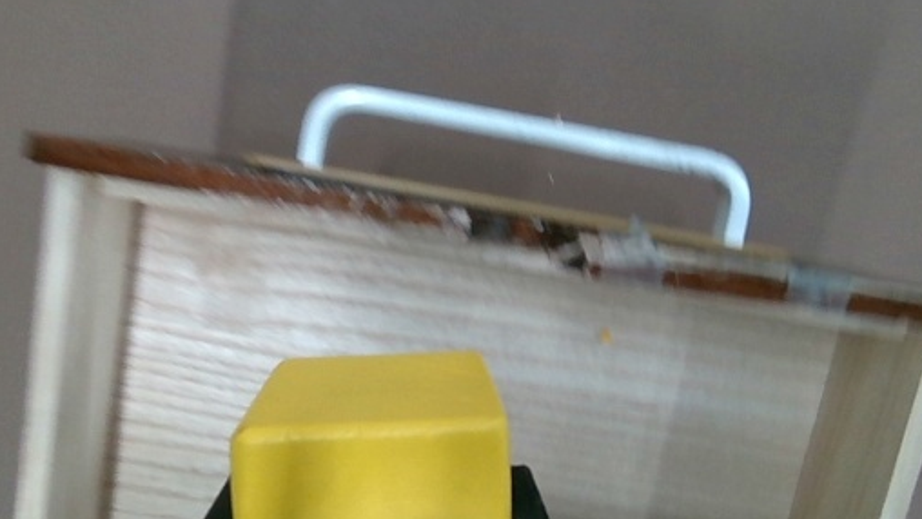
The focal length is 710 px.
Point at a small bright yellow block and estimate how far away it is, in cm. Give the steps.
Pixel: (371, 461)
Edges: (233, 513), (510, 513)
Apparent size = 510 - 233 = 277 px
Real size ≈ 4.9 cm
Depth = focal length * real size / apparent size = 710 * 4.9 / 277 = 12.6 cm
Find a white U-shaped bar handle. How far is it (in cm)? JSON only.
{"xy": [338, 102], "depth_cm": 24.9}
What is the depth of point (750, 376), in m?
0.298
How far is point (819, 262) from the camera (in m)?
0.406
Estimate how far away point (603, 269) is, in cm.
22.2
